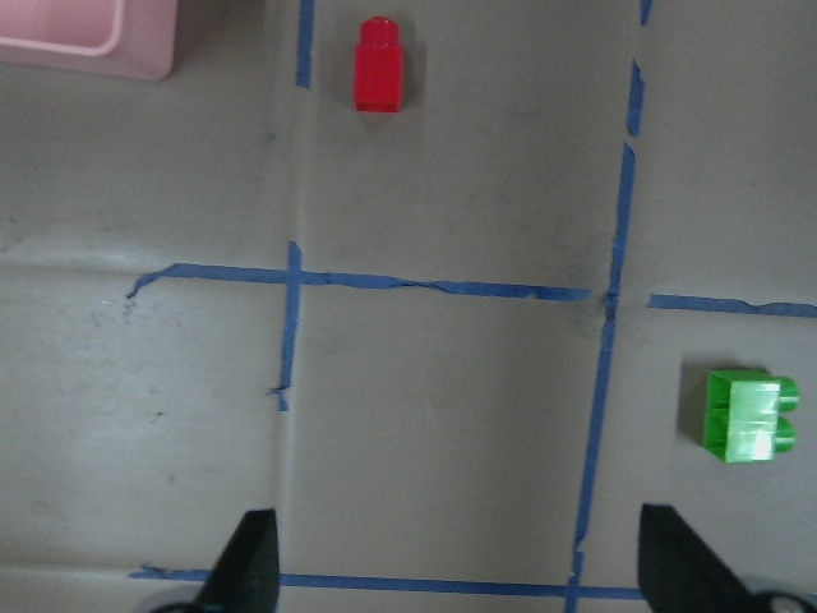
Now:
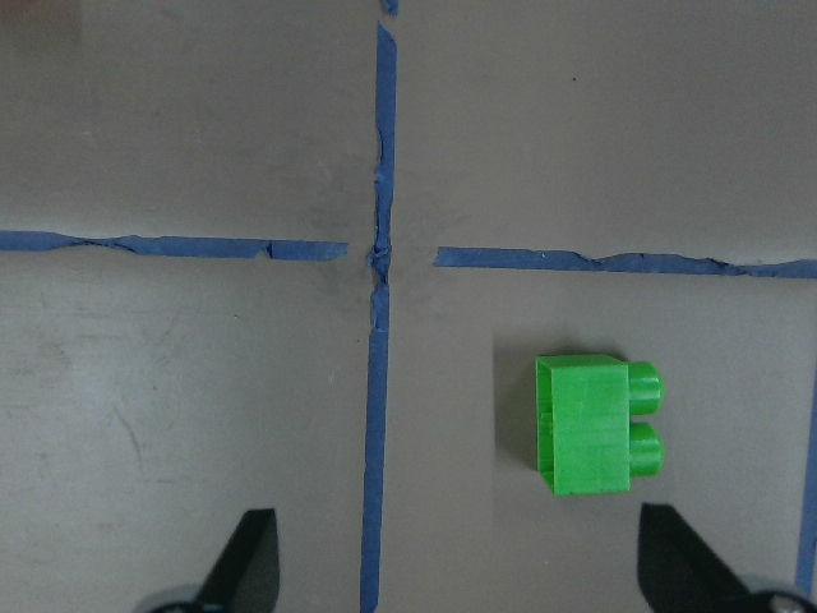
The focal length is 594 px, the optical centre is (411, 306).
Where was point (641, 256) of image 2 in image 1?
[786, 304]
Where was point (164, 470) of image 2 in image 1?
[453, 438]
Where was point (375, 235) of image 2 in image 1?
[610, 285]
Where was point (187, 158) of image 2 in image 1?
[487, 230]
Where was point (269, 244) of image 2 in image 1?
[538, 289]
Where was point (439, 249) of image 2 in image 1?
[652, 296]
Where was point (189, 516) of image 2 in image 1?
[468, 469]
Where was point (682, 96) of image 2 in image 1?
out of view
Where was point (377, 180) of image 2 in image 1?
[614, 248]
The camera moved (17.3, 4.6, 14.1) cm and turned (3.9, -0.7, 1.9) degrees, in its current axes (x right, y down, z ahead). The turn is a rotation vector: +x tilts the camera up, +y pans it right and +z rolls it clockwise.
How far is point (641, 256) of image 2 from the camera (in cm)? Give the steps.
Same point in image 1: (786, 304)
Lens distortion: small
Without the rotation = (786, 304) rotated by (-3.9, 0.7, -1.9) degrees = (797, 332)
Parallax in x = 797 - 641 = 156 px
Pixels from centre = 797 - 411 = 386 px
Depth = (focal length · move right - pixels from centre · move ahead) / parallax = (594 · 17.3 - 386 · 14.1) / 156 = (10276.2 - 5442.6) / 156 = 4833.6 / 156 = 31.0 cm
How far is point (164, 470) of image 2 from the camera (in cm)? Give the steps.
Same point in image 1: (453, 438)
Lens distortion: small
Without the rotation = (453, 438) rotated by (-3.9, 0.7, -1.9) degrees = (466, 480)
Parallax in x = 466 - 164 = 302 px
Pixels from centre = 466 - 411 = 55 px
Depth = (focal length · move right - pixels from centre · move ahead) / parallax = (594 · 17.3 - 55 · 14.1) / 302 = (10276.2 - 775.5) / 302 = 9500.7 / 302 = 31.5 cm
